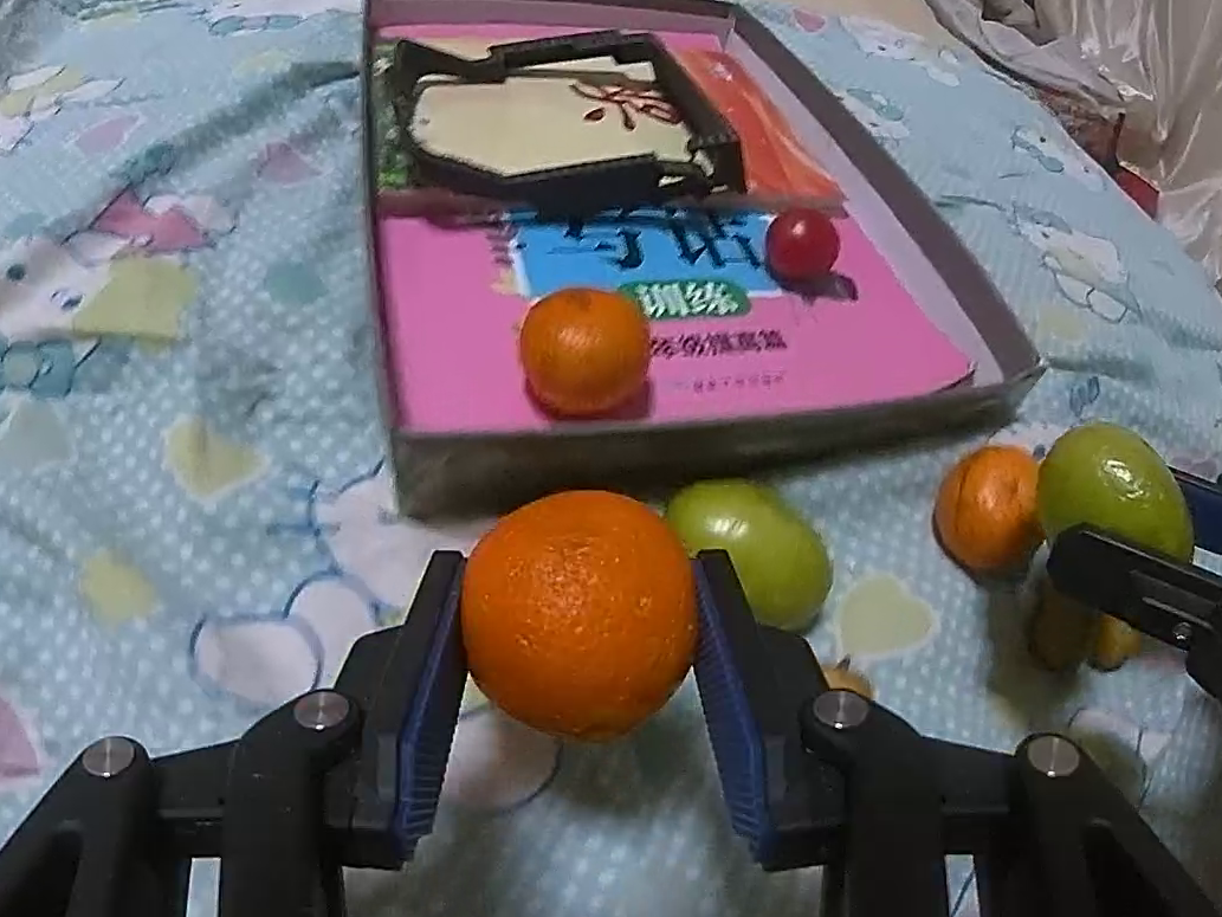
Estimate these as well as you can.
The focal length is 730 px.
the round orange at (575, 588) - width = 36 mm
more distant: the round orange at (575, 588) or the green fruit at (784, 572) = The green fruit
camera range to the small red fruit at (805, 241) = 262 mm
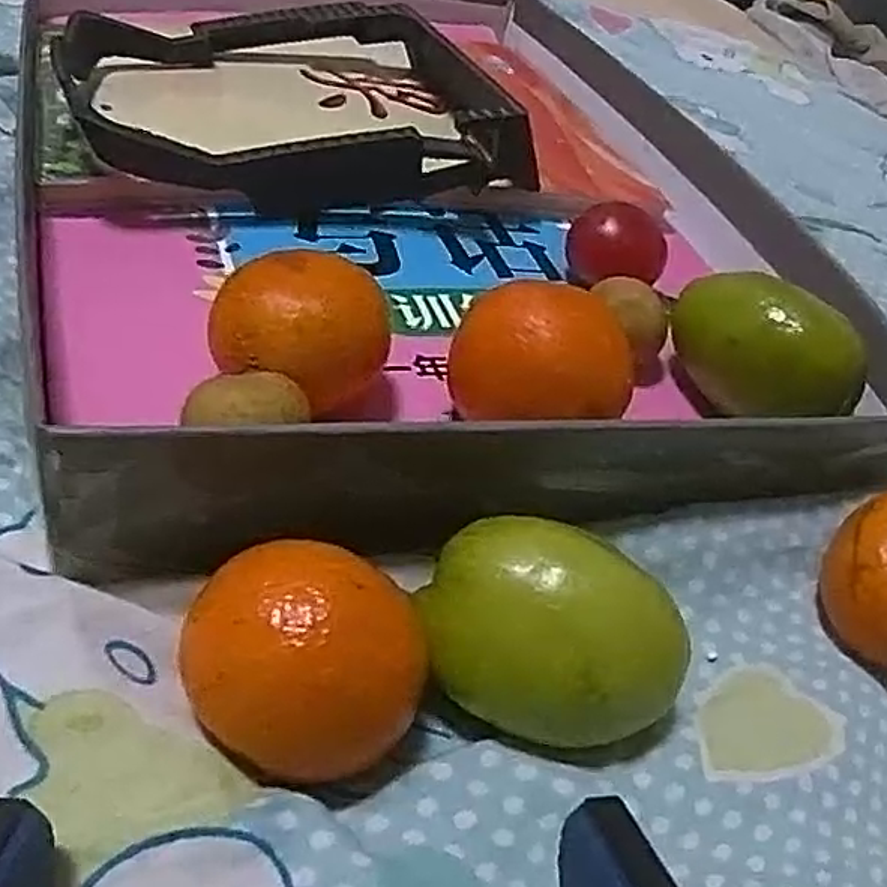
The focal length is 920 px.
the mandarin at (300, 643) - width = 39 mm
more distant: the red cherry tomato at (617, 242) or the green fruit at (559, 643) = The red cherry tomato
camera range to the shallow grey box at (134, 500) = 154 mm
